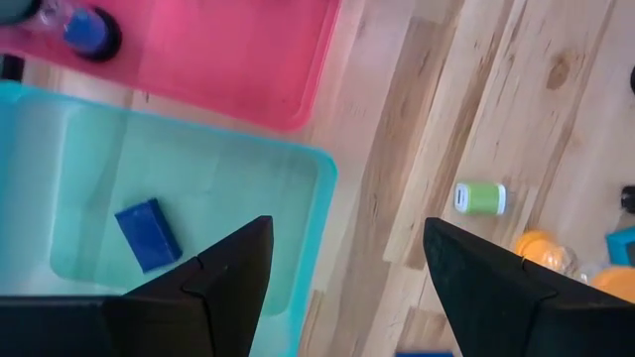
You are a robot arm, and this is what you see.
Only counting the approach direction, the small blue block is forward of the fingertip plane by sixteen centimetres.
